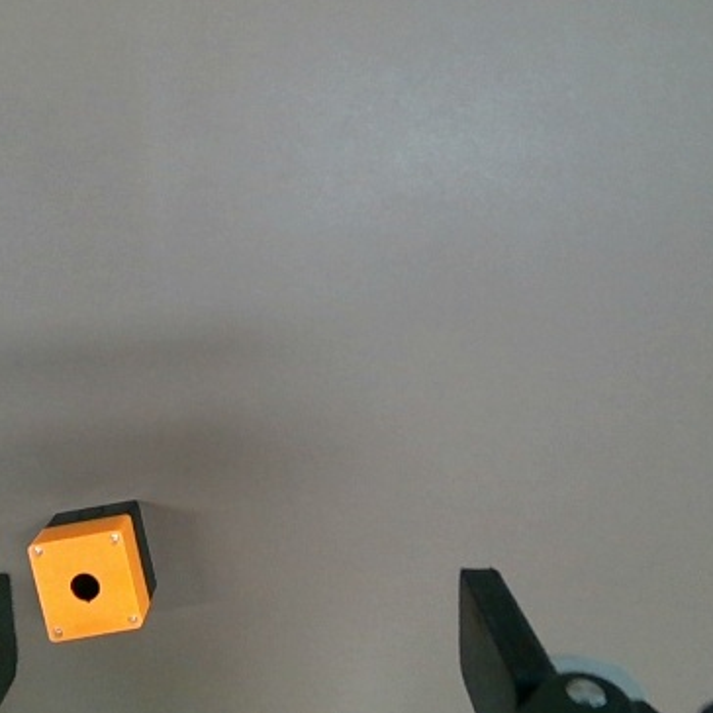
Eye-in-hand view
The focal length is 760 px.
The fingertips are 43.9 centimeters off the table.
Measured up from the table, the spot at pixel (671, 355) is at 0.0 centimeters.
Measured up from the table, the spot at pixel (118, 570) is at 6.2 centimeters.
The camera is 59.4 centimeters above the table.
